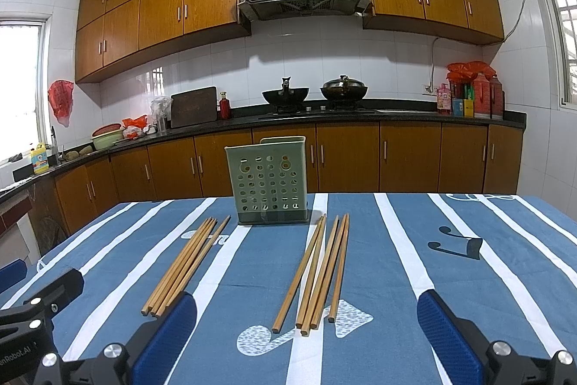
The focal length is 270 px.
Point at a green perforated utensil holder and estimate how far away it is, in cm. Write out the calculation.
Location: (267, 173)
Endpoints: (231, 183), (305, 178)
Size in pixels = √((305 − 231)² + (183 − 178)²) = 74 px
Physical size ≈ 13.0 cm
Distance = focal length × physical size / size in pixels = 270 × 13.0 / 74 = 47.4 cm
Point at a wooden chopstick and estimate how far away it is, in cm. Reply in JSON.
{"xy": [346, 221], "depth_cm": 45.7}
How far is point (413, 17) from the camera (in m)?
1.331
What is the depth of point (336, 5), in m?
1.436
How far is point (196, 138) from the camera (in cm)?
150.4
